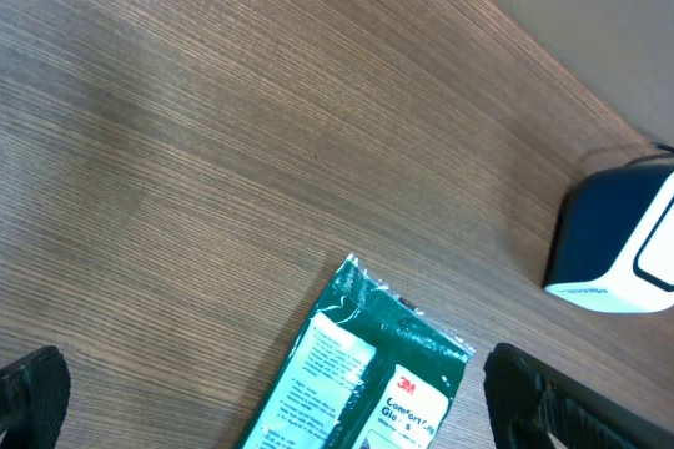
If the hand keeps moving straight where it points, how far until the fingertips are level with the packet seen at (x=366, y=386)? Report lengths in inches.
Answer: 5.0 inches
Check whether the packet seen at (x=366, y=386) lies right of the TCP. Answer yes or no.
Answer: yes
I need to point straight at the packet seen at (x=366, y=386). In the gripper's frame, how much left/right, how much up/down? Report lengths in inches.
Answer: right 2.3 inches / down 5.7 inches
